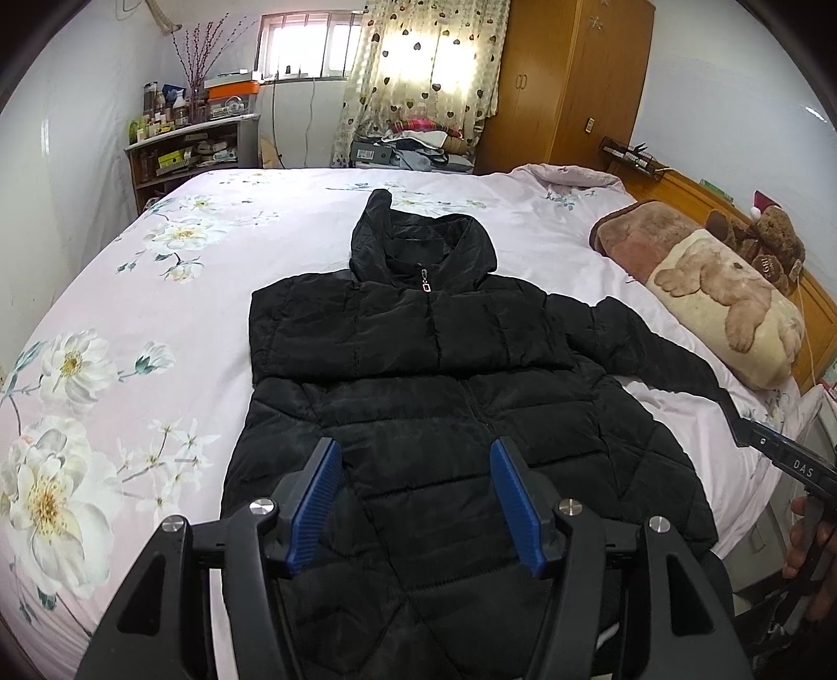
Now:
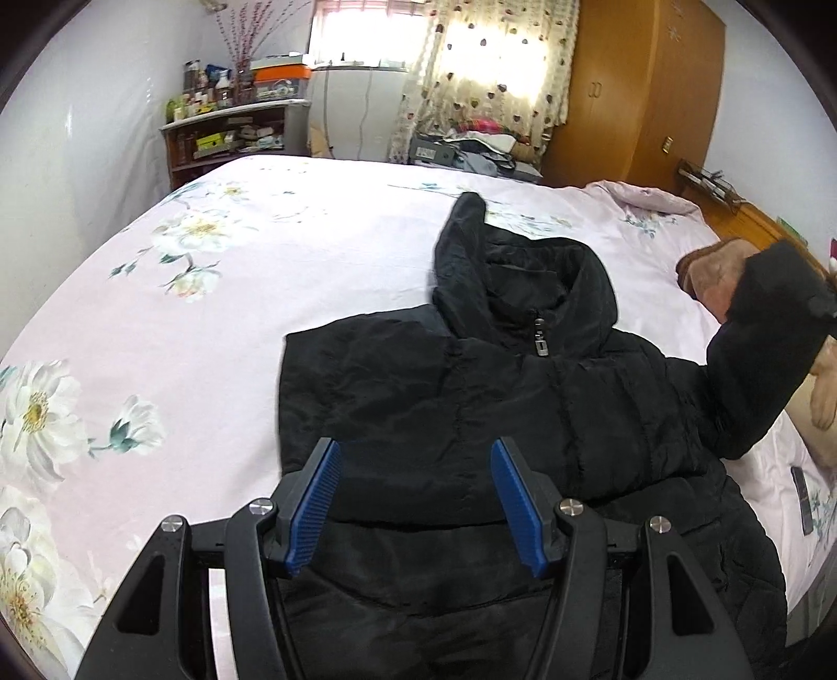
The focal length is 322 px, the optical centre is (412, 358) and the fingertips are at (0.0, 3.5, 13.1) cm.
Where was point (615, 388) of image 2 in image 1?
[477, 307]
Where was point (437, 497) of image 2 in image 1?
[340, 361]
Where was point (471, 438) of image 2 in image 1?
[362, 330]
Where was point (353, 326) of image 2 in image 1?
[293, 279]
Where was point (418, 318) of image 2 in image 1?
[336, 274]
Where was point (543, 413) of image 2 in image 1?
[412, 319]
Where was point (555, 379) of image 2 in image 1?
[426, 301]
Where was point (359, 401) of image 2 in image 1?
[296, 316]
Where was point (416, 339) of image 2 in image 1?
[330, 281]
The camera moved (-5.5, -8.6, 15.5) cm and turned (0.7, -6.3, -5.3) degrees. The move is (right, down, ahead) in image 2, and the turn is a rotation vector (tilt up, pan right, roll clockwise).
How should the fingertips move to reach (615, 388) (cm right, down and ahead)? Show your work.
Same point in image 1: (477, 307)
Lens distortion: too large to triangulate
Depth by eye ~ 27.3 cm
Right of the camera ~ 20.1 cm
Down from the camera ~ 2.9 cm
Offset = (right, down, depth) - fingertips = (20.1, 2.9, 27.3) - (0.0, 3.5, 13.1) = (20.1, -0.6, 14.2) cm
Between the fingers? no
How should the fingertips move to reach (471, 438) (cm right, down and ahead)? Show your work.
Same point in image 1: (362, 330)
Lens distortion: small
Corrected for the turn = (362, 330) rotated by (-0.7, 6.3, 5.3) degrees = (400, 331)
Parallax in y = 331 - 438 = -107 px
Pixels from centre = 331 - 358 = -27 px
Depth = (focal length * move down - pixels from centre * move ahead) / parallax = (322 * (-8.6) - (-27) * 15.5) / (-107) = (-2769.2 - (-418.5)) / (-107) = -2350.7 / (-107) = 22.0 cm
Right of the camera ~ 4.1 cm
Down from the camera ~ 5.6 cm
Offset = (right, down, depth) - fingertips = (4.1, 5.6, 22.0) - (0.0, 3.5, 13.1) = (4.1, 2.1, 8.9) cm
Between the fingers? no
